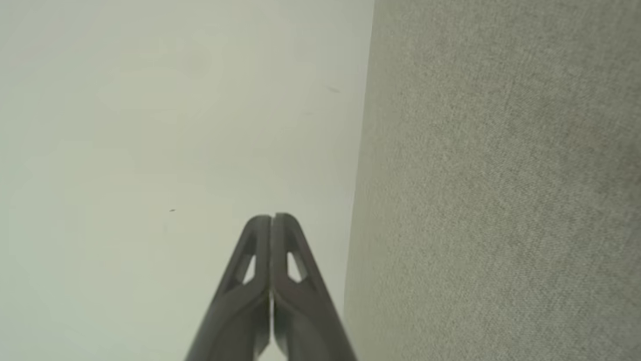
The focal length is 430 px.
Checking: how far is the spot at (511, 142) from my camera right now? I need it in centimeters.
Answer:
19.0 centimeters
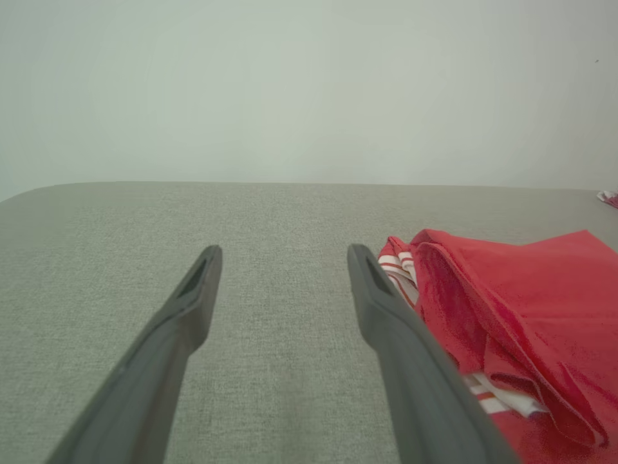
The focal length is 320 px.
Checking: how far is the spot at (416, 365) from my camera right now? I need it in centimeters.
Answer:
7.0 centimeters
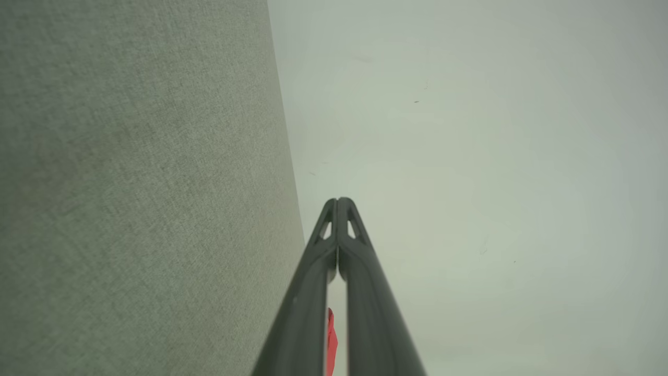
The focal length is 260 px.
Checking: how far is the spot at (473, 124) from my camera right now? I need it in centimeters.
Answer:
34.9 centimeters
